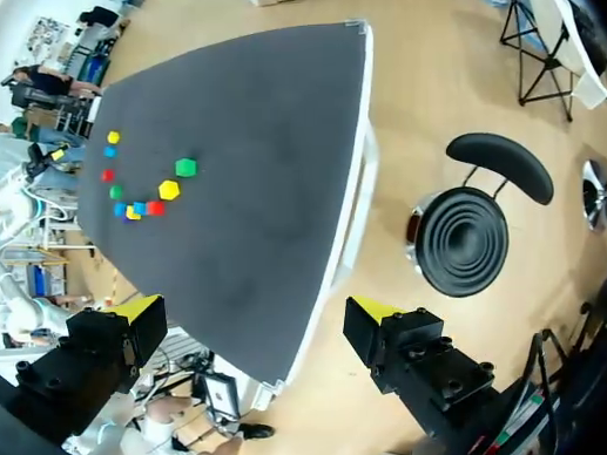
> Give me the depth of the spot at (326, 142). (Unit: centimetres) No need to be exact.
37cm from the camera.
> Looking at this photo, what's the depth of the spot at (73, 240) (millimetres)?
2367mm.
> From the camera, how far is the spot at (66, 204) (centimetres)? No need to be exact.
170cm.
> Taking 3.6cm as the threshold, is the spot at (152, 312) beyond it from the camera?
Yes.
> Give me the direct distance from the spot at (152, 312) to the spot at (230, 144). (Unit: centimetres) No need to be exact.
It's about 41cm.
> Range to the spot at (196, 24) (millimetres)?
It's 1538mm away.
